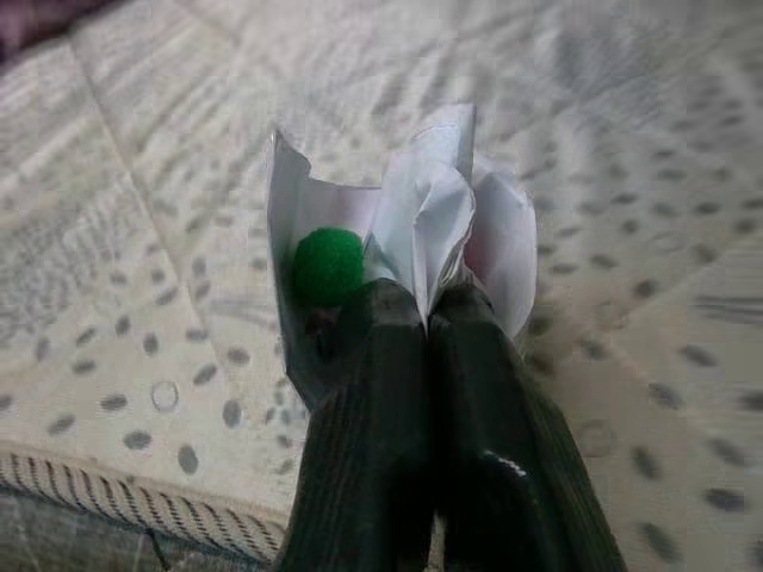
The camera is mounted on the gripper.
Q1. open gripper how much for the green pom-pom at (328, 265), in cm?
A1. The true width of the green pom-pom at (328, 265) is 1.5 cm.

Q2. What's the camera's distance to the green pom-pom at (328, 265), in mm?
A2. From where the picture was taken, the green pom-pom at (328, 265) is about 102 mm away.

